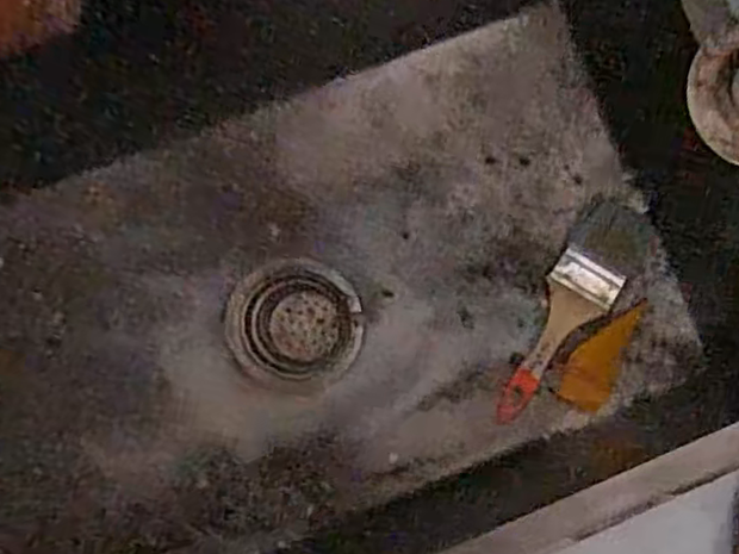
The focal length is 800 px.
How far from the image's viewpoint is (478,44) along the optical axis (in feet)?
2.244

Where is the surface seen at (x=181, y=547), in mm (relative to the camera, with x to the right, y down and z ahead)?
(-142, 213, 659)

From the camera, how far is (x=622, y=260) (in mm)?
639

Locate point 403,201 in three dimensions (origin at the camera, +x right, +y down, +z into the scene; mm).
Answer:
(31, -60, 686)

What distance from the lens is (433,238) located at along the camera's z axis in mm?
678

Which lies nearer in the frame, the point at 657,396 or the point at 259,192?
the point at 657,396

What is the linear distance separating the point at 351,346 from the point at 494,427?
0.443 ft

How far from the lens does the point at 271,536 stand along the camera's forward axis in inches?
25.99

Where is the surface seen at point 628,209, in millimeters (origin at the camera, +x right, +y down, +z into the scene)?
(211, -58, 641)

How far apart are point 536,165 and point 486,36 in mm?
110

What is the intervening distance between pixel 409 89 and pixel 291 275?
0.179 metres

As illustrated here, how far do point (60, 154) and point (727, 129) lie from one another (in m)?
0.465

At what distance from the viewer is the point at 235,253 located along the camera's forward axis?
0.690m

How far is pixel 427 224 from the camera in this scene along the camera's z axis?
0.681 metres

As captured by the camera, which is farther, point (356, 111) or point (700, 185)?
point (356, 111)

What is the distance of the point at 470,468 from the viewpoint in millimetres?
642

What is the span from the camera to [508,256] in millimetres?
664

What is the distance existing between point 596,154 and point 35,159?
1.336 feet

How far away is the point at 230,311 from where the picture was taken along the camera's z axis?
68.9 cm

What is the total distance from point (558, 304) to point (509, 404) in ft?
0.299
